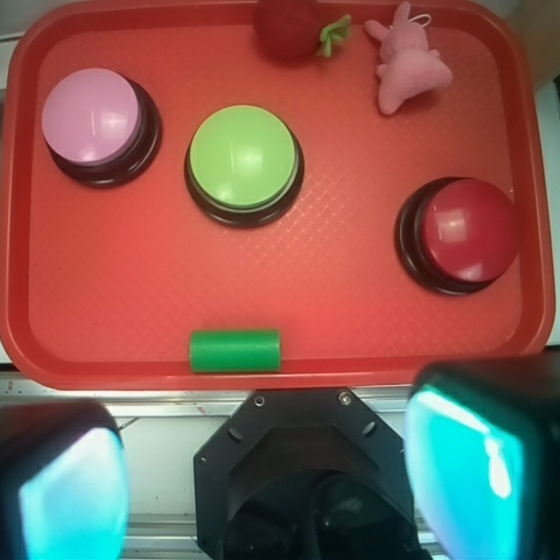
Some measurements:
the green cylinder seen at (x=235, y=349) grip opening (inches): 1.1
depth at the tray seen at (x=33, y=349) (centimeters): 27.3
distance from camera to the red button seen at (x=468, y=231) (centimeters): 25.5
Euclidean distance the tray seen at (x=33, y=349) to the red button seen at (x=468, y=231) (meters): 0.318
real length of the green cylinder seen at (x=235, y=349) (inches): 2.4
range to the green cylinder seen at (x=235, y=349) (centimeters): 25.5
